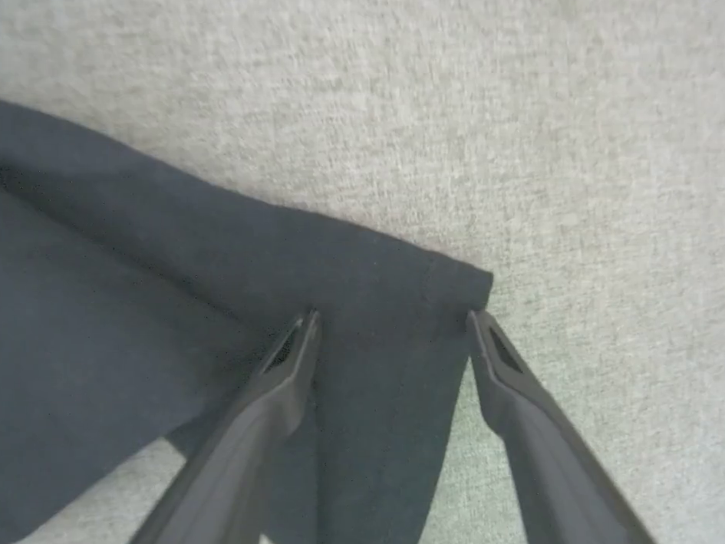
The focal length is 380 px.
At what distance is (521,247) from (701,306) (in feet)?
0.246

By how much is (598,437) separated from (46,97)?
0.622ft

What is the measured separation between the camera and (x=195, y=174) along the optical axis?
0.318 ft

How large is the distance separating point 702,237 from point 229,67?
0.159 m

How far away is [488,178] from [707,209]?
3.28 inches

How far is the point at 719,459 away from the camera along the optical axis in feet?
0.437

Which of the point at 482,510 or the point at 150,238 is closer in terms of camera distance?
the point at 150,238

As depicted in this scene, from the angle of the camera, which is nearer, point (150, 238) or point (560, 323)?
point (150, 238)

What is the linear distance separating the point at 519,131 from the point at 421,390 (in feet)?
0.276

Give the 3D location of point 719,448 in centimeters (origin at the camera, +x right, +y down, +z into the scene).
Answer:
(13.9, 6.9, 13.3)

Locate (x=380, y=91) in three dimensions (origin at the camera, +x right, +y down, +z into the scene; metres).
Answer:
(0.005, -0.049, 0.103)

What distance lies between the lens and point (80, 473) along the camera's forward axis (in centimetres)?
9.5

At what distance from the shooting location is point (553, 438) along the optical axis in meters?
0.065

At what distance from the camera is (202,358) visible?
0.093 m

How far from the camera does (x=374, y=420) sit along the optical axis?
0.113 metres

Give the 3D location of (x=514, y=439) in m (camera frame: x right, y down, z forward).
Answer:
(0.030, 0.033, 0.072)

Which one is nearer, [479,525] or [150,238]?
[150,238]

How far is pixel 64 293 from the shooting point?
0.087 meters

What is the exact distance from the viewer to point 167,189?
94mm

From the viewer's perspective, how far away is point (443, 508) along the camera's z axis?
123mm

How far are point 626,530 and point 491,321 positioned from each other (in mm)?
56
